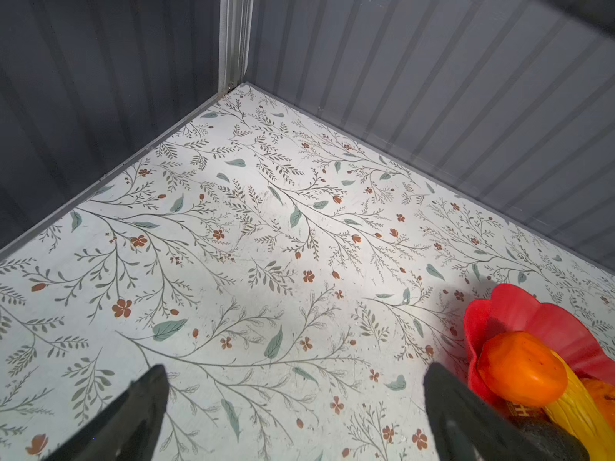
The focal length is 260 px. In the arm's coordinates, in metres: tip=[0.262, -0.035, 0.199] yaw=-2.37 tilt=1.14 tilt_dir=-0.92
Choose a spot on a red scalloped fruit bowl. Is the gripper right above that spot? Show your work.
Red scalloped fruit bowl: pixel (517, 307)
Where the gripper would land: (239, 420)
Offset right in the image ≈ 0.355 m
Offset up in the image ≈ 0.118 m
Image right, in the arm's axes = (cos(yaw), sin(yaw)) = (cos(-2.37), sin(-2.37)) = (-0.717, -0.697)
Image up, in the arm's axes = (-sin(yaw), cos(yaw)) = (0.697, -0.717)
Move = offset right × image right + offset up × image up = 0.355 × (-0.717, -0.697) + 0.118 × (0.697, -0.717) = (-0.172, -0.332) m
Target = tip + move = (0.262, -0.035) + (-0.172, -0.332) = (0.090, -0.367) m
Distance to move = √((-0.172)² + (-0.332)²) = 0.374 m
Lined up (within 0.02 m)? 0.374 ≥ 0.02, so no
